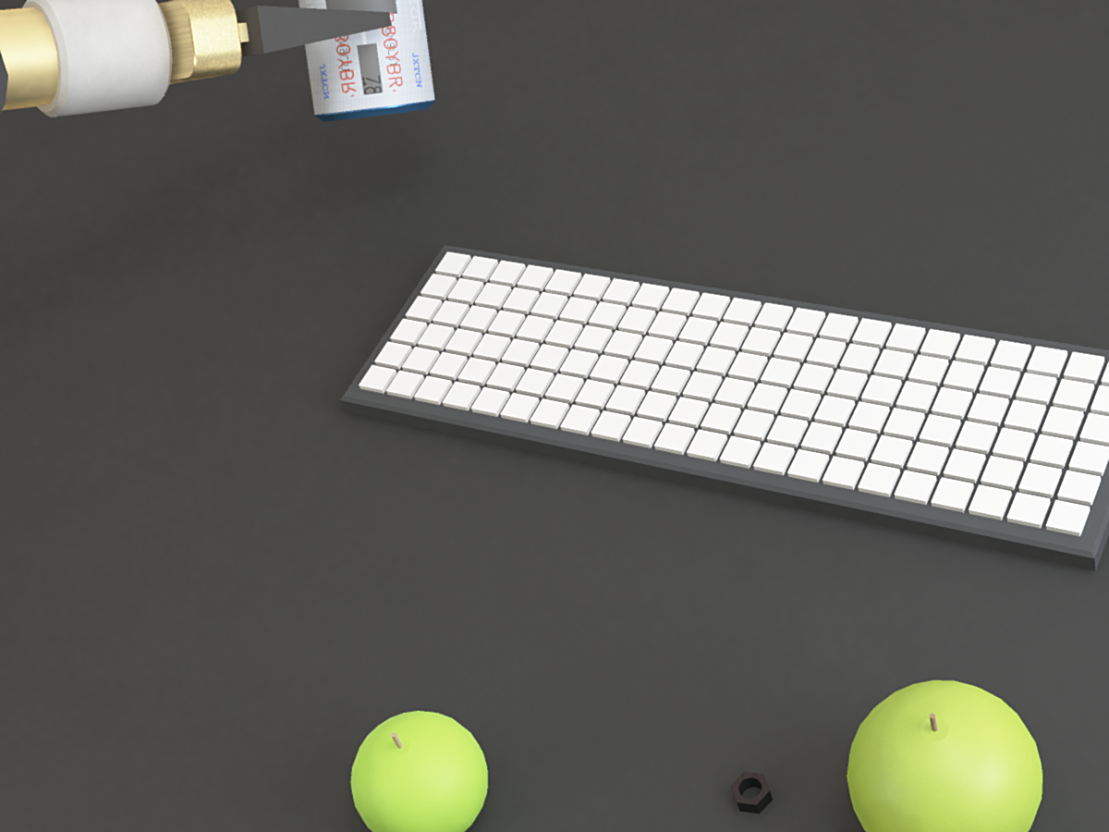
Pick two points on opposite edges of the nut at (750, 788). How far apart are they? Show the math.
Real size ≈ 2.0 cm
Opposite edges: (744, 772), (759, 812)
Size in pixels = √((759 - 744)² + (812 - 772)²) = 43 px
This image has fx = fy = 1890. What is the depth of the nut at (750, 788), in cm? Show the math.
Depth = focal length × real size / size in pixels = 1890 × 2.0 / 43 = 87.9 cm
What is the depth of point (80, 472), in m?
1.121
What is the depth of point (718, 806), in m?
0.864
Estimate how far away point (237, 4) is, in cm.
142.2
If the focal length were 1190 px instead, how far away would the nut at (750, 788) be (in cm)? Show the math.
Depth = focal length × real size / size in pixels = 1190 × 2.0 / 43 = 55.3 cm
